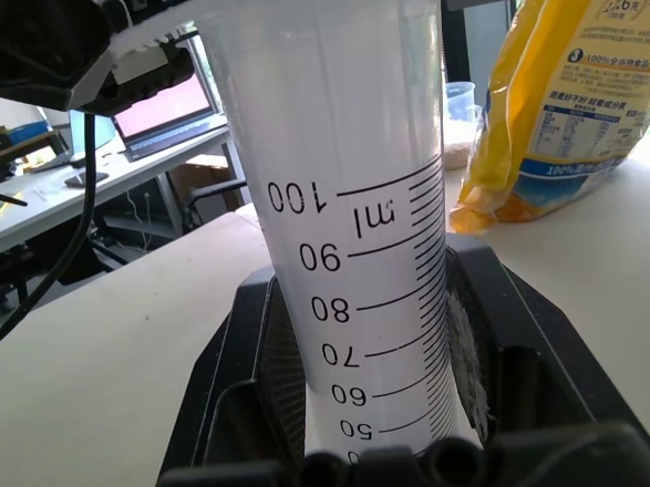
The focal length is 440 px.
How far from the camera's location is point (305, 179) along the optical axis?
63 mm

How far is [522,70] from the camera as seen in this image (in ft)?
1.010

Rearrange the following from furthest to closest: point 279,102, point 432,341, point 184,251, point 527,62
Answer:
point 184,251 → point 527,62 → point 432,341 → point 279,102

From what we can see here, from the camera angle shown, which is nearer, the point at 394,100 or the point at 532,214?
the point at 394,100

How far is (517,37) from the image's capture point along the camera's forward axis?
335 mm

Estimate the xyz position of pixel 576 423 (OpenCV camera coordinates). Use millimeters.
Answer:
(36, 26, 62)

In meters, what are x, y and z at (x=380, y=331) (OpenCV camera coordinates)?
(0.009, 0.015, 0.074)

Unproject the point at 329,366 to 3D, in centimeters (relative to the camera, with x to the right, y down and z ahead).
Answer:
(0.1, 2.2, 7.8)

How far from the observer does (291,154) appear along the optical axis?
0.062 meters

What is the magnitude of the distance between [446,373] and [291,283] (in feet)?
0.123

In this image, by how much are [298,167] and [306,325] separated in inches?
1.14

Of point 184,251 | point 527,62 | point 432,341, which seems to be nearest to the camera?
point 432,341

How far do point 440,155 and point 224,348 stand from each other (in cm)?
4.5

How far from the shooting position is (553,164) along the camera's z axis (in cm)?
34.3

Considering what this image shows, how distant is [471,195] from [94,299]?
370 mm

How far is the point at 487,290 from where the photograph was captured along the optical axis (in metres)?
0.068

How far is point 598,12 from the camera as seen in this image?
0.280 metres

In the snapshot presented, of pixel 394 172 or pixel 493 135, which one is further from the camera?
pixel 493 135

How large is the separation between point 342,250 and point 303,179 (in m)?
0.012

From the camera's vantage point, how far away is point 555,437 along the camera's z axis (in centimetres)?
5.7

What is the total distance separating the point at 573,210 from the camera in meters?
0.396

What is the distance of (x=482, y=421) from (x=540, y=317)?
0.061ft

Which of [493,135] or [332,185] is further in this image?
[493,135]
